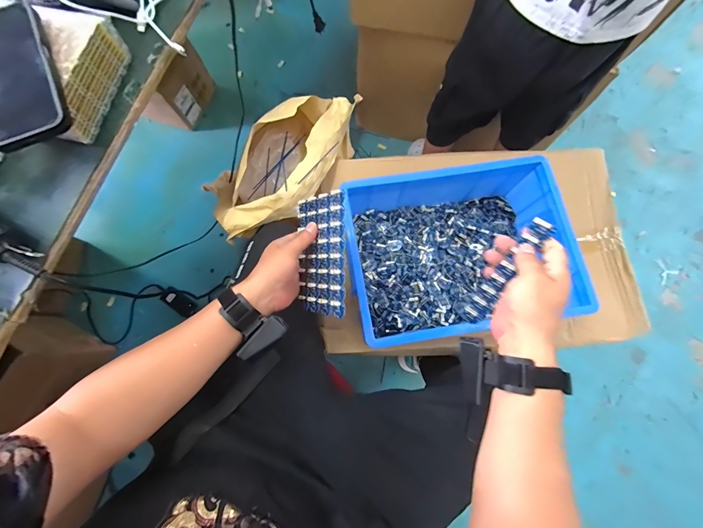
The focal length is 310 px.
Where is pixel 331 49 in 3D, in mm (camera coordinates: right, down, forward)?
(-77, -822, 1178)

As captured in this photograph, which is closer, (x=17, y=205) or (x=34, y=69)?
(x=34, y=69)

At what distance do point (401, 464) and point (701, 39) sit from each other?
6.458 ft

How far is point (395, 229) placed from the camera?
2.135ft

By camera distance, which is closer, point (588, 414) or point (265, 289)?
point (265, 289)

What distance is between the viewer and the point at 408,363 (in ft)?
3.194

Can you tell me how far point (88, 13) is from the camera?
1.151 ft

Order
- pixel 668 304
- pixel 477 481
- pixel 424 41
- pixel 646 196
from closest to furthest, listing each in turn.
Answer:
pixel 477 481, pixel 424 41, pixel 668 304, pixel 646 196

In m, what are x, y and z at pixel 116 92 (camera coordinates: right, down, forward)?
(-0.296, -0.216, 0.387)

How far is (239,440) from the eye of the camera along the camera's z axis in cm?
42.1

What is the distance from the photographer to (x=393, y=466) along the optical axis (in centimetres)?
53.3

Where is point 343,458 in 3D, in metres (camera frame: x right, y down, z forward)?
(-0.015, 0.357, 0.562)

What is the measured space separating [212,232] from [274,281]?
29.46 inches

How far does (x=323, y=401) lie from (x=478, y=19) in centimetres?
81.5

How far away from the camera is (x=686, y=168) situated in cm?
114.3

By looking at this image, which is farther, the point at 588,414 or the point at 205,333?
the point at 588,414

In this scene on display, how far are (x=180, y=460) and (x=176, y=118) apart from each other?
1.134 metres

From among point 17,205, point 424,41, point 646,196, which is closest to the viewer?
point 17,205

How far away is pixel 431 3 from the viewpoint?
0.753m

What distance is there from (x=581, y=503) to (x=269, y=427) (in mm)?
1077

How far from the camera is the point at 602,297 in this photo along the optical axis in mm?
635

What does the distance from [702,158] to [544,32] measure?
1.140 m

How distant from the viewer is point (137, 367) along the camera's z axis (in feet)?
1.142
